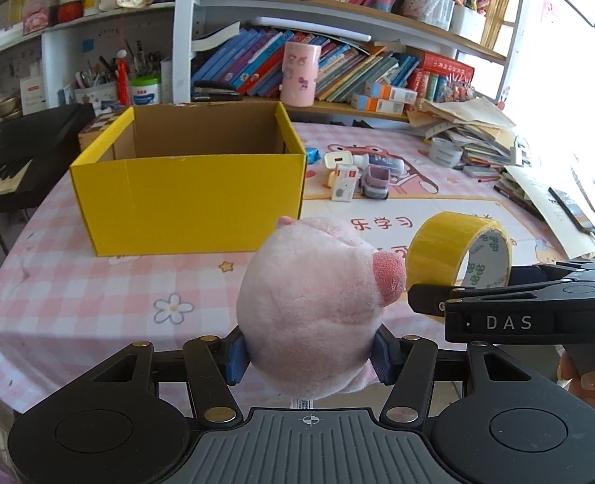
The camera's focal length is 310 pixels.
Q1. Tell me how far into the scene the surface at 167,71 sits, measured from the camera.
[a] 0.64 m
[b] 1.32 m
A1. [a]

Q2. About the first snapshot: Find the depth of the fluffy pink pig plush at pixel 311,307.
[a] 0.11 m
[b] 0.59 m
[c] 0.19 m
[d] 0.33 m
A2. [a]

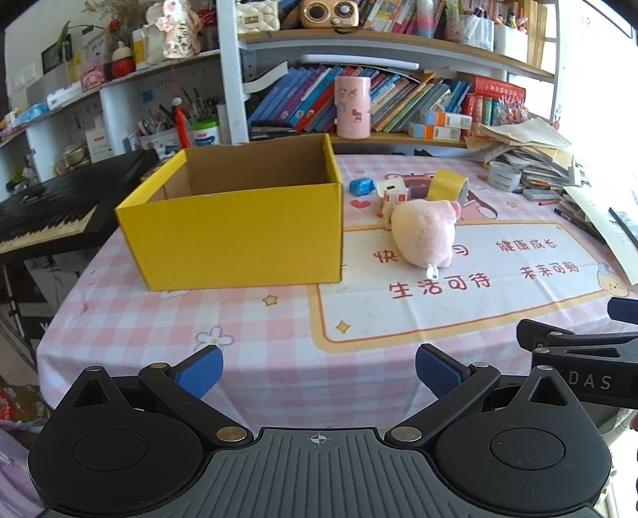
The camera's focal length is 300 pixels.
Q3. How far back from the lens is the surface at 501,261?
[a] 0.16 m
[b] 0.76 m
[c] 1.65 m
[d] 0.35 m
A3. [d]

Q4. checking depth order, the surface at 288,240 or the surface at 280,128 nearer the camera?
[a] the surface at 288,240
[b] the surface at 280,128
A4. [a]

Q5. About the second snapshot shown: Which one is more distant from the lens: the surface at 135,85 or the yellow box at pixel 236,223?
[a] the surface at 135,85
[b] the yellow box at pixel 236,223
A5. [a]

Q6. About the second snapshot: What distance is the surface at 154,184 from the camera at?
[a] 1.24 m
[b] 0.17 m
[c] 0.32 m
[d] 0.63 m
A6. [c]

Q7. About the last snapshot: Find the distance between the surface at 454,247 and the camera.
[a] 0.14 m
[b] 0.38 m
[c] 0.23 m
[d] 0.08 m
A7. [b]

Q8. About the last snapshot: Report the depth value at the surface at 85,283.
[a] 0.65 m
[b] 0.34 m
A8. [b]

